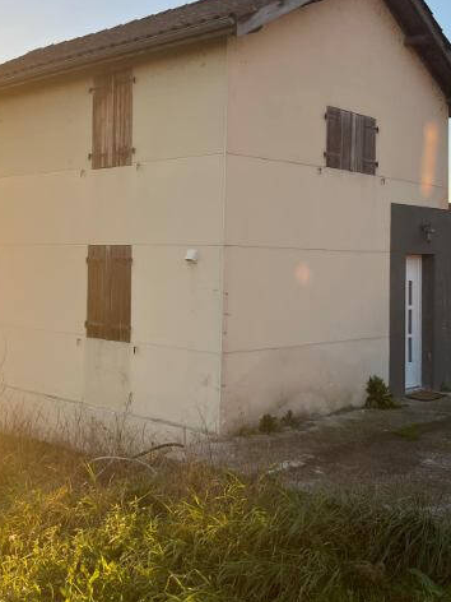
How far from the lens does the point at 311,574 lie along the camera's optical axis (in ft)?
16.3

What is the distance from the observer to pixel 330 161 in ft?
32.8

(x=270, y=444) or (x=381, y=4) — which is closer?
(x=270, y=444)

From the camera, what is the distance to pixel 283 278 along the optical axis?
30.5ft

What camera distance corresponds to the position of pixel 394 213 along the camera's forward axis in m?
11.3

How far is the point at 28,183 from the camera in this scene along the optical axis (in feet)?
36.8

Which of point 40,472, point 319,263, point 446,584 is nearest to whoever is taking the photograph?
point 446,584

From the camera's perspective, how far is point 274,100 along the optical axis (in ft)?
29.7

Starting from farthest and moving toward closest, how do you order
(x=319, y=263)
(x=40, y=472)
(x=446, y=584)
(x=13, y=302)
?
(x=13, y=302) > (x=319, y=263) > (x=40, y=472) > (x=446, y=584)

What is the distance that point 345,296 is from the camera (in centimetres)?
1040

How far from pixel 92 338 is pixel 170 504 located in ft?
15.2

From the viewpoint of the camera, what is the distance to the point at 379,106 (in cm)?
1095

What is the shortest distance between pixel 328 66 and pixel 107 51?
9.93ft

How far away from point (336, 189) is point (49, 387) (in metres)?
5.11

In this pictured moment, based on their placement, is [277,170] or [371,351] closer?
[277,170]

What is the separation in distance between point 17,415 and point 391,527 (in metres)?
7.34

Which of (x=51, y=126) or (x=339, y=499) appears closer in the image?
(x=339, y=499)

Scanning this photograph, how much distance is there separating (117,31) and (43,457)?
7.93 metres

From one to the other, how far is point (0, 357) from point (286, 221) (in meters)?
5.45

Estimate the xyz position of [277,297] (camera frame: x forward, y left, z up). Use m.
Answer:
(9.20, -0.64, 0.05)

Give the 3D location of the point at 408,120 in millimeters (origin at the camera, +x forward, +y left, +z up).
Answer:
(11631, -2908, 2876)

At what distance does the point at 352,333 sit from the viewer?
10516mm

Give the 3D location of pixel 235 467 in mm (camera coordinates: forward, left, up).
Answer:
(7434, -88, -1635)
